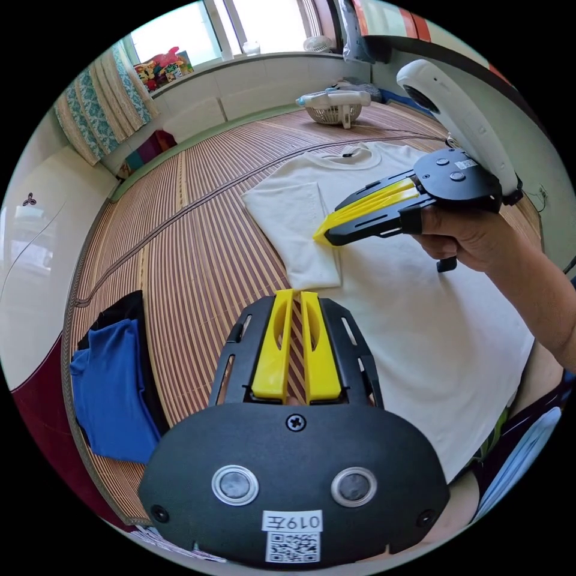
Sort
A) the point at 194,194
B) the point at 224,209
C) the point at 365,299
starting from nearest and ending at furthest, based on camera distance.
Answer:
the point at 365,299 < the point at 224,209 < the point at 194,194

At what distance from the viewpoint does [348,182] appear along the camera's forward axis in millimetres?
383

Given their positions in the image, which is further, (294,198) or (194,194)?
(194,194)

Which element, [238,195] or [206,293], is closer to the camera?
[206,293]

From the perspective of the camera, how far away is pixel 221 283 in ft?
1.134

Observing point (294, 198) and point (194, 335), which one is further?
point (294, 198)

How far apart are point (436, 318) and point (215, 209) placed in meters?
0.628

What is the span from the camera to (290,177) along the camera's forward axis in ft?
1.357

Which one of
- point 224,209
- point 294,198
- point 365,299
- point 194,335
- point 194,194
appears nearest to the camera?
point 365,299

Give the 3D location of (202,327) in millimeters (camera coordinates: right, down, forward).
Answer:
(-179, 68, 315)

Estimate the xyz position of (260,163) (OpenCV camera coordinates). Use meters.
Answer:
(-0.111, -0.494, 0.525)

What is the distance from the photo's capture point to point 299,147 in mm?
530

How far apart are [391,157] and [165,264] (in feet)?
2.765

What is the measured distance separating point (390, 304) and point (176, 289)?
0.467m

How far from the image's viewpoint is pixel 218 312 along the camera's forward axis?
321 mm

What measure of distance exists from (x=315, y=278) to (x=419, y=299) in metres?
0.198

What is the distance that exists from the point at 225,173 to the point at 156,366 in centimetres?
68.8

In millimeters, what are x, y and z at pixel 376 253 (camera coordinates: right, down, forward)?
(167, -78, 297)

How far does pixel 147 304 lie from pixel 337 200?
566 millimetres

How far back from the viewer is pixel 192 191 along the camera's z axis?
1.762ft

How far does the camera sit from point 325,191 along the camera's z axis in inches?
14.73

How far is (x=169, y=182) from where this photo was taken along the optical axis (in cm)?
63.5

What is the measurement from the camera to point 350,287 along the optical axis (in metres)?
0.280
